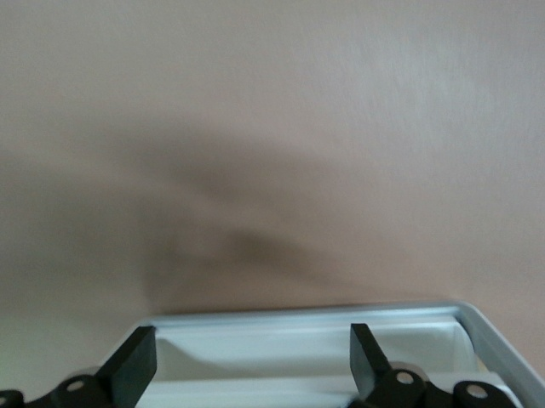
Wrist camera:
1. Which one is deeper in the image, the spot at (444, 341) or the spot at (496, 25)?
The spot at (444, 341).
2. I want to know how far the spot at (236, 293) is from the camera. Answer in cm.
29.3 cm.
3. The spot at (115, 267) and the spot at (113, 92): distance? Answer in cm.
15.2 cm.
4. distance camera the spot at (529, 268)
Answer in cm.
25.7 cm.
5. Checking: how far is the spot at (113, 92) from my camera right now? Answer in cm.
25.6 cm.
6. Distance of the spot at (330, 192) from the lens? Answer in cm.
25.9 cm.
